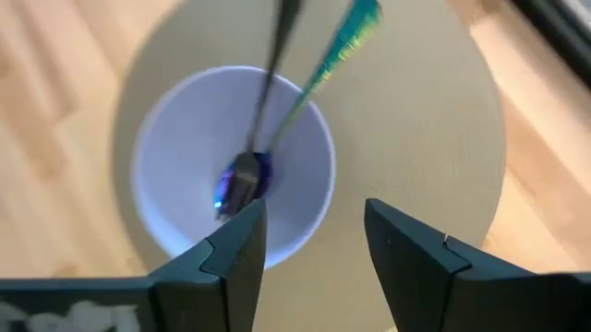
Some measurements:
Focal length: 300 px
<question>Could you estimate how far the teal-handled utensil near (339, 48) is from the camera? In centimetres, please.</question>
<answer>17.7 centimetres</answer>
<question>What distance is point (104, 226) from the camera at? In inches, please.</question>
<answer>12.0 inches</answer>
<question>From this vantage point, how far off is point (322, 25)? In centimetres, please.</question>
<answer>28.7 centimetres</answer>
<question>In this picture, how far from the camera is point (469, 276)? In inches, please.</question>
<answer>2.3 inches</answer>
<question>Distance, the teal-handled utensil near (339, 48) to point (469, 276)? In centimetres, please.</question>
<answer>14.9 centimetres</answer>
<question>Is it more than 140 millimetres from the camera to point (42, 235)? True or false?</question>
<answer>True</answer>
